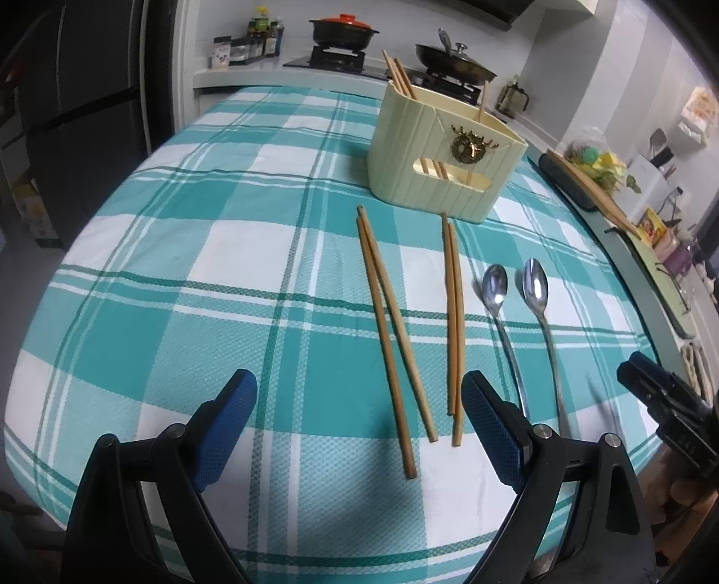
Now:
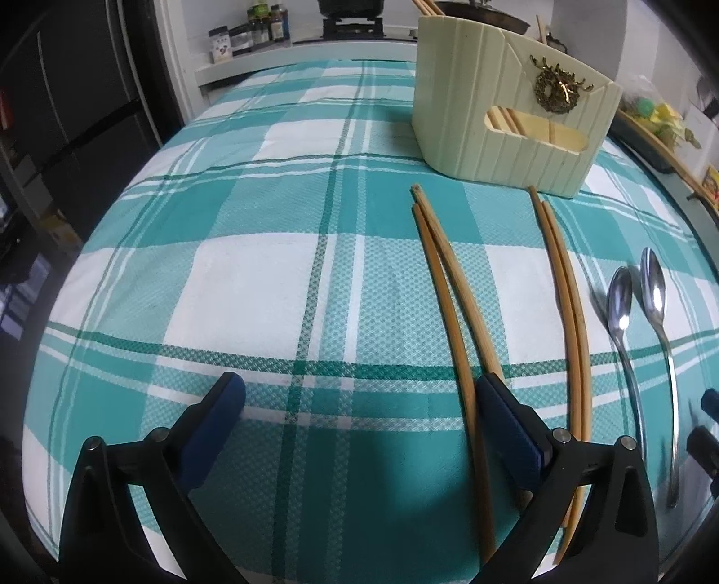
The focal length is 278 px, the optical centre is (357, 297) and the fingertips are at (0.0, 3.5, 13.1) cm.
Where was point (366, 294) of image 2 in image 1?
[322, 263]
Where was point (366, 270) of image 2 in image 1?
[323, 250]
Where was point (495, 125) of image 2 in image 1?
[425, 168]
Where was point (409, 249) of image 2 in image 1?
[351, 242]
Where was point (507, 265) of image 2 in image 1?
[412, 258]
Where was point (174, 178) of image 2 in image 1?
[184, 171]
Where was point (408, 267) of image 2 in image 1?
[349, 251]
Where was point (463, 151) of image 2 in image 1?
[396, 185]
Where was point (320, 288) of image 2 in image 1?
[295, 257]
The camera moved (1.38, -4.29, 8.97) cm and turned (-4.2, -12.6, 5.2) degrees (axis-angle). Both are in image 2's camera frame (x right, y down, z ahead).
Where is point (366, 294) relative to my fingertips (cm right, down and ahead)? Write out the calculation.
In image 1: (322, 263)
Lens distortion: small
With the camera's turn undone = (322, 263) rotated by (4.2, 12.6, -5.2) degrees = (379, 243)
Parallax in y = 243 − 294 = -51 px
Pixels from centre = 243 − 297 = -54 px
Depth = (focal length × move down − pixels from centre × move ahead) ÷ parallax = (278 × (-4.29) − (-54) × 8.97) ÷ (-51) = (-1192.62 − (-484.38)) ÷ (-51) = -708.24 ÷ (-51) = 13.9 cm
Right of the camera = (x − centre x) × depth ÷ focal length = (366 − 357) × 13.9 ÷ 278 = 0.5 cm
Down from the camera = (y − centre y) × depth ÷ focal length = (294 − 297) × 13.9 ÷ 278 = -0.2 cm
Offset = (right, down, depth) − fingertips = (0.5, -0.2, 13.9) − (0.0, 3.5, 13.1) = (0.5, -3.7, 0.8) cm
Would closing now pinch that exact spot? no
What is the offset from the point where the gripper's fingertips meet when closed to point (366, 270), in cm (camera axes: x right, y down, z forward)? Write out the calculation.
In image 1: (323, 250)
Lens distortion: small
With the camera's turn undone = (323, 250) rotated by (4.2, 12.6, -5.2) degrees = (379, 229)
Parallax in y = 229 − 270 = -41 px
Pixels from centre = 229 − 297 = -68 px
Depth = (focal length × move down − pixels from centre × move ahead) ÷ parallax = (278 × (-4.29) − (-68) × 8.97) ÷ (-41) = (-1192.62 − (-609.96)) ÷ (-41) = -582.66 ÷ (-41) = 14.2 cm
Right of the camera = (x − centre x) × depth ÷ focal length = (366 − 357) × 14.2 ÷ 278 = 0.5 cm
Down from the camera = (y − centre y) × depth ÷ focal length = (270 − 297) × 14.2 ÷ 278 = -1.4 cm
Offset = (right, down, depth) − fingertips = (0.5, -1.4, 14.2) − (0.0, 3.5, 13.1) = (0.5, -4.9, 1.1) cm
Would closing now pinch that exact spot? no
